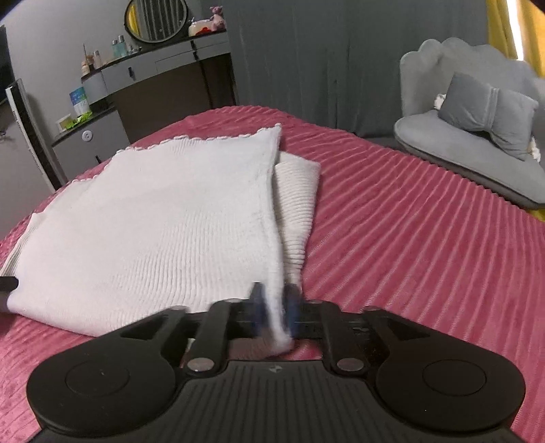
Seen from the camera, the bow cushion @ (466, 105) lies at a depth of 17.8 inches.
A string stretched from point (260, 53) to the bow cushion @ (466, 105) would measure 41.0 inches.
The distance separating the sweater @ (153, 222) and point (192, 202) is roughly 1.4 inches.
